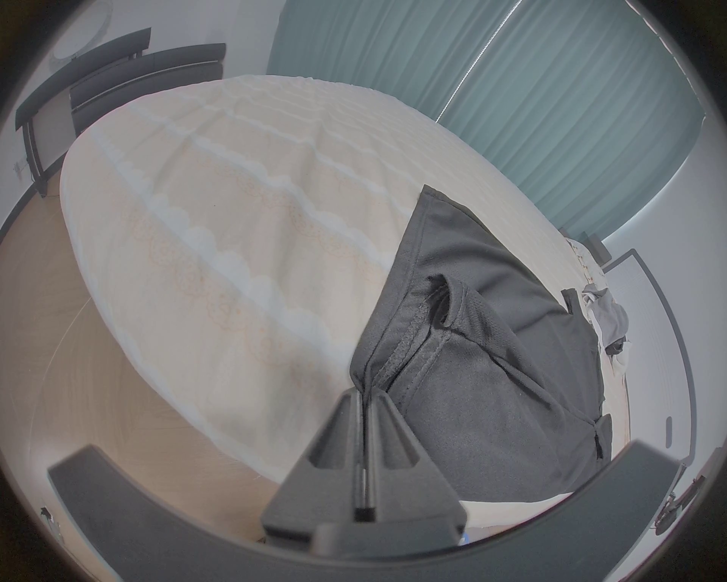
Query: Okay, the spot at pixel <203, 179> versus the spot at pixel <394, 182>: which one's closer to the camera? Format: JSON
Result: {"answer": "spot at pixel <203, 179>"}
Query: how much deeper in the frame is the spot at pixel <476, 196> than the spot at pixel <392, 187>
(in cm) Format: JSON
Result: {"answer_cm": 12}
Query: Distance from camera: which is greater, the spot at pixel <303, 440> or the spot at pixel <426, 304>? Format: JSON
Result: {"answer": "spot at pixel <426, 304>"}
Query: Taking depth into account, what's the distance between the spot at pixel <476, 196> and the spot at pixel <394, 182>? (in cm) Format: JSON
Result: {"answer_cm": 22}
